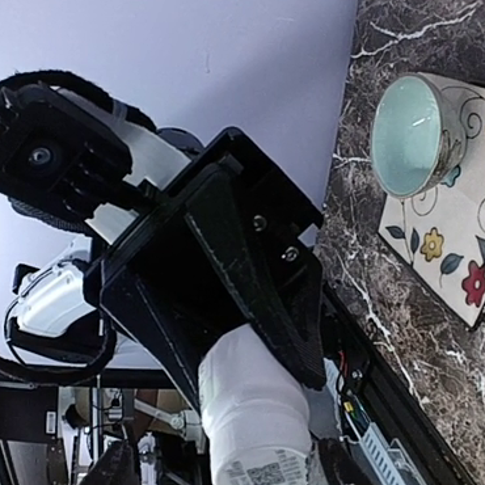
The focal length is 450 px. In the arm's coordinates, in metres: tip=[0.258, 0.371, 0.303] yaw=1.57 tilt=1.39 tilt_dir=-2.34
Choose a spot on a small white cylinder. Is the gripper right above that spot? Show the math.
Small white cylinder: at (253, 403)
Where the gripper would land: (247, 459)
Offset right in the picture ≈ -0.007 m
Offset up in the picture ≈ 0.013 m
Picture right, in the arm's axes = (cos(yaw), sin(yaw)) = (cos(1.57), sin(1.57)) = (0.001, 1.000)
Picture up, in the arm's axes = (-sin(yaw), cos(yaw)) = (-1.000, 0.001)
Move = offset right × picture right + offset up × picture up = -0.007 × (0.001, 1.000) + 0.013 × (-1.000, 0.001) = (-0.013, -0.007) m
Target = tip + move = (0.258, 0.371) + (-0.013, -0.007) = (0.245, 0.364) m
Length of the move = √((-0.013)² + (-0.007)²) = 0.015 m
Lined up (within 0.02 m)? 0.015 < 0.02, so yes
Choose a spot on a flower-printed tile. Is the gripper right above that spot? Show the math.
Flower-printed tile: at (454, 231)
Where the gripper would land: (247, 459)
Offset right in the picture ≈ -0.217 m, ignoring height (the point only appears right of the landing spot because of the viewpoint)
Offset up in the picture ≈ 0.145 m
Picture right, in the arm's axes = (cos(yaw), sin(yaw)) = (cos(1.57), sin(1.57)) = (0.001, 1.000)
Picture up, in the arm's axes = (-sin(yaw), cos(yaw)) = (-1.000, 0.001)
Move = offset right × picture right + offset up × picture up = -0.217 × (0.001, 1.000) + 0.145 × (-1.000, 0.001) = (-0.145, -0.217) m
Target = tip + move = (0.258, 0.371) + (-0.145, -0.217) = (0.113, 0.154) m
Length of the move = √((-0.145)² + (-0.217)²) = 0.261 m
Lined up (within 0.02 m)? 0.261 ≥ 0.02, so no
